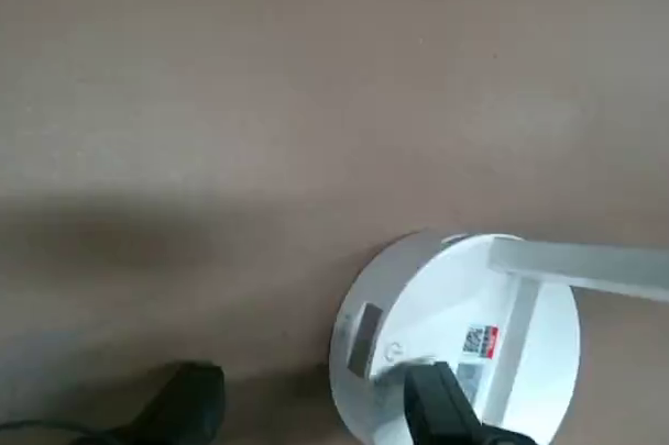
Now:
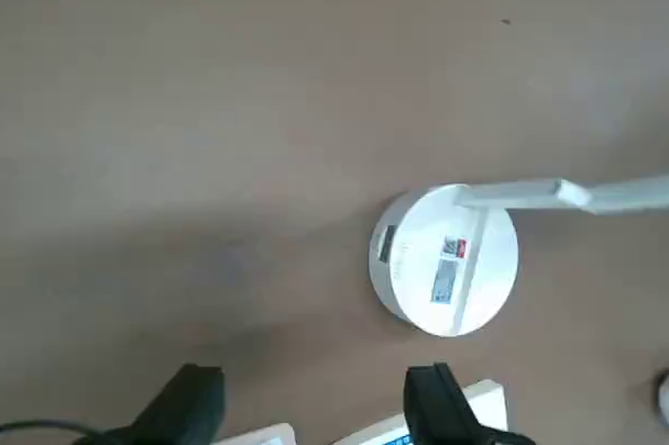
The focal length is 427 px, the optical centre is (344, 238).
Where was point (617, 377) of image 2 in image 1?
out of view
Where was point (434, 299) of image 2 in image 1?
hidden
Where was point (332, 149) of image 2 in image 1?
[272, 158]
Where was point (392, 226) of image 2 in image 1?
[374, 309]
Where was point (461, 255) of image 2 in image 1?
[489, 353]
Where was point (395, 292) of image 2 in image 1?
[376, 438]
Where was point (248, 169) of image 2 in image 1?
[93, 187]
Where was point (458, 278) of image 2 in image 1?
[481, 393]
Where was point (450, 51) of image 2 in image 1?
[482, 9]
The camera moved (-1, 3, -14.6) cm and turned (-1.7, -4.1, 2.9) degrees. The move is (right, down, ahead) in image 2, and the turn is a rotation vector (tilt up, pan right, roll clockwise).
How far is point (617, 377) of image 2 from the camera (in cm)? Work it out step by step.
Match in image 1: out of view, so can't triangulate
Depth by eye ≈ 45.5 cm
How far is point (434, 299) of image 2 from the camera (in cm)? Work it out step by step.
Match in image 1: hidden, so can't triangulate
Depth by eye ≈ 32.0 cm
